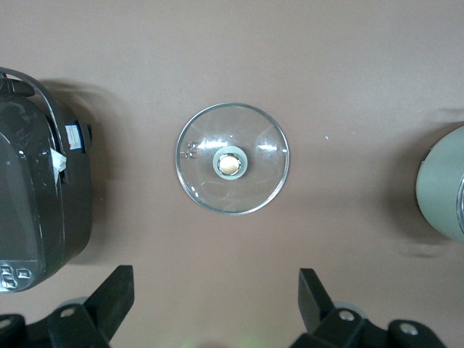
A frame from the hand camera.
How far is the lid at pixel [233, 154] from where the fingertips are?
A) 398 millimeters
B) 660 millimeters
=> A
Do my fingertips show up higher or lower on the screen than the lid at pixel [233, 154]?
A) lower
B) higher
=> A
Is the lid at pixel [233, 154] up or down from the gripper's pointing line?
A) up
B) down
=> A
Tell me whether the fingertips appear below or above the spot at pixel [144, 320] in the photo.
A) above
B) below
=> A
